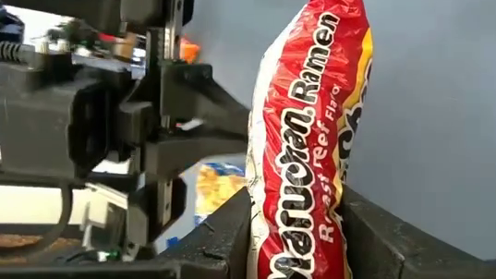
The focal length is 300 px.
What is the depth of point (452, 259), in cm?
5.9
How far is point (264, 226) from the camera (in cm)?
8.0
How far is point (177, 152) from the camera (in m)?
0.189
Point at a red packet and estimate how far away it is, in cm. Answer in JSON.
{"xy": [310, 151], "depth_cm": 8.7}
